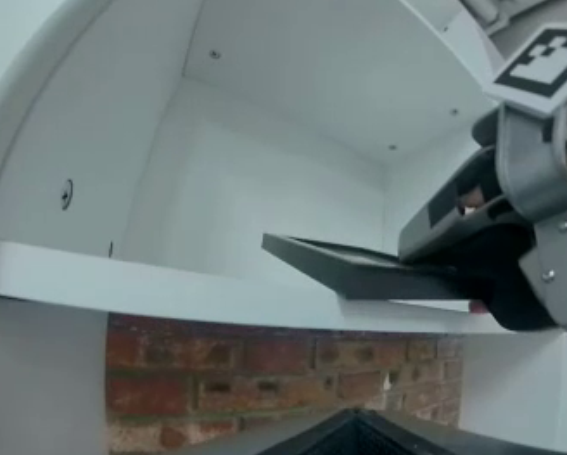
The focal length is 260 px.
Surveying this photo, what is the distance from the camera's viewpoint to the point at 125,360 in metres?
0.300

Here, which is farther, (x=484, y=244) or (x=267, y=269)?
(x=267, y=269)

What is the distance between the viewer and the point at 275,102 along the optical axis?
1.342 ft

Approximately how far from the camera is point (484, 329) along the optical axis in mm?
144

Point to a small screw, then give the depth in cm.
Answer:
(550,275), 7.2 cm

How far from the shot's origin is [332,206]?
42.9cm

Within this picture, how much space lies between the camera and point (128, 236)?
30.3cm

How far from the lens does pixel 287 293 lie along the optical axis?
0.299 feet

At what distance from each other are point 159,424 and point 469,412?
64.4cm

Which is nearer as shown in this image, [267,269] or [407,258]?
[407,258]

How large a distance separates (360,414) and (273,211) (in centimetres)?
32.1

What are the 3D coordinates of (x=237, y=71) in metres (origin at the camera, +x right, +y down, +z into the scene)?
(-0.070, -0.219, 0.362)

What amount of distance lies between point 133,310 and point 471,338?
674 mm

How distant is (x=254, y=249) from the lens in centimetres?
36.0

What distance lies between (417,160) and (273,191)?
257 millimetres

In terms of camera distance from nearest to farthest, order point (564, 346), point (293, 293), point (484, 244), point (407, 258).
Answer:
point (293, 293) < point (484, 244) < point (407, 258) < point (564, 346)

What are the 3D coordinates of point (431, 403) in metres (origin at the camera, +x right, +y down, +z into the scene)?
(0.356, 0.434, 0.476)

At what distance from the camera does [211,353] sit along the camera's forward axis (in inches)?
13.58
